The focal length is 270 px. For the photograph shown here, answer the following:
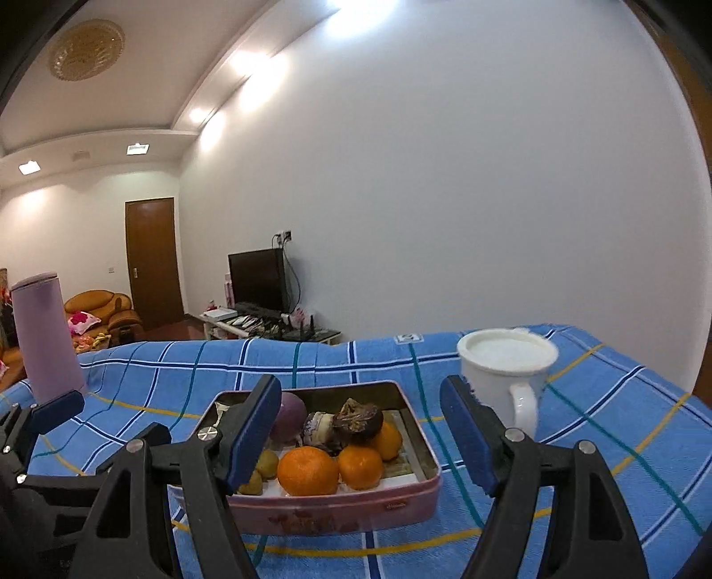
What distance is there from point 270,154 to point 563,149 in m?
1.928

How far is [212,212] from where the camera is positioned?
103.04 inches

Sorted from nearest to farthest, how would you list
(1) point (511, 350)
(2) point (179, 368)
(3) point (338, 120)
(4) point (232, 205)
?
(1) point (511, 350), (2) point (179, 368), (3) point (338, 120), (4) point (232, 205)

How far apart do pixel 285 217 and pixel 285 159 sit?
0.439 metres

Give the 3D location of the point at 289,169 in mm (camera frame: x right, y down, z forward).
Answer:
(-489, -960, 1694)

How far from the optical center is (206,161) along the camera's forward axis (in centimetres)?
262.4

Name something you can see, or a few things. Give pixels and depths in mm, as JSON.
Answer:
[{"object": "white ceramic mug", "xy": [507, 379], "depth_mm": 189}]

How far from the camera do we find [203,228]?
2847 mm

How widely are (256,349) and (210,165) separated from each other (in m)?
3.195

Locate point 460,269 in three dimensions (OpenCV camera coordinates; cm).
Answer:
(44.0, -16.4, 113.2)

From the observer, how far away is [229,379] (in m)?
0.329

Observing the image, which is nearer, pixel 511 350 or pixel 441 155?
pixel 511 350

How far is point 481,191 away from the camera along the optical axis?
0.991 m

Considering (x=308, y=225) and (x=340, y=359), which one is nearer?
(x=340, y=359)

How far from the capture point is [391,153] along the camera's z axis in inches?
47.61

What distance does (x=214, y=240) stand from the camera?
2670 mm

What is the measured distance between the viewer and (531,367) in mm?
185

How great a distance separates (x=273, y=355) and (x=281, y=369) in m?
0.027
